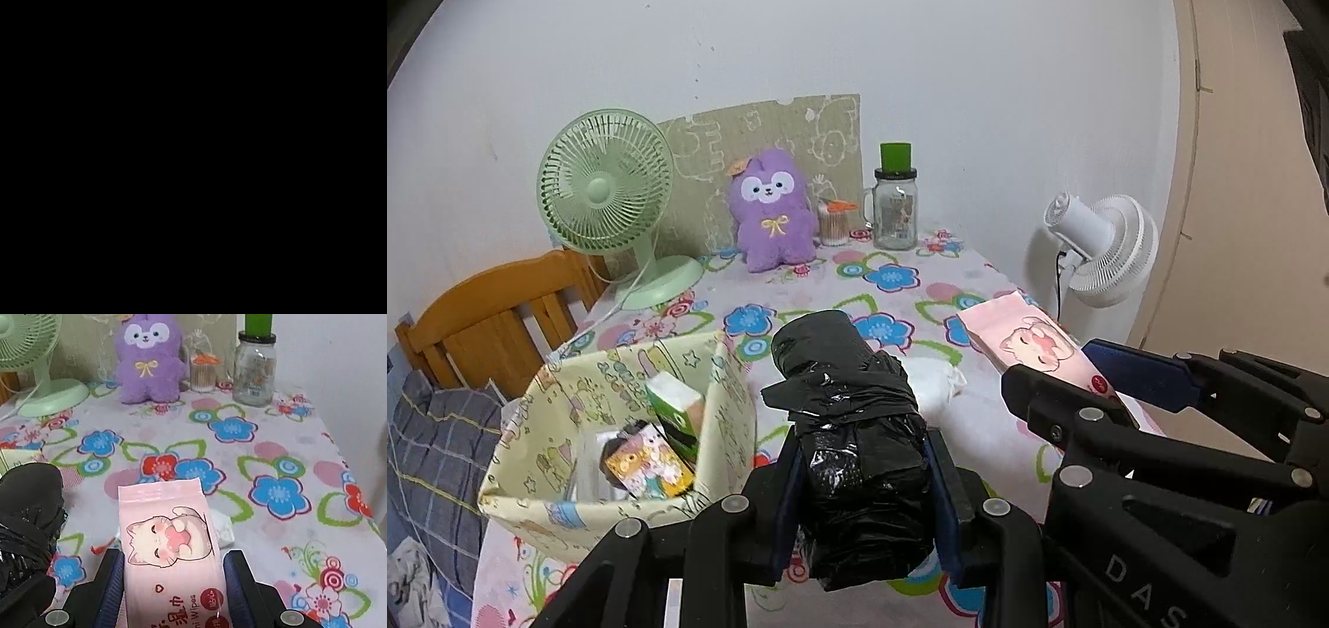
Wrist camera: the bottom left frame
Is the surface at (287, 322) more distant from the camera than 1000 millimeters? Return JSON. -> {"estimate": false}
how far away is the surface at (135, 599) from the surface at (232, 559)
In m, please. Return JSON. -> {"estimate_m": 0.039}
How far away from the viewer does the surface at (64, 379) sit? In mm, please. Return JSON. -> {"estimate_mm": 690}
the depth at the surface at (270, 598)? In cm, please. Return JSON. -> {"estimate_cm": 9.1}
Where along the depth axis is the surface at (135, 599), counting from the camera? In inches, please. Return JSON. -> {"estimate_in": 4.3}
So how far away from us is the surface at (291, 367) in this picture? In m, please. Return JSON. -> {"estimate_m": 0.689}
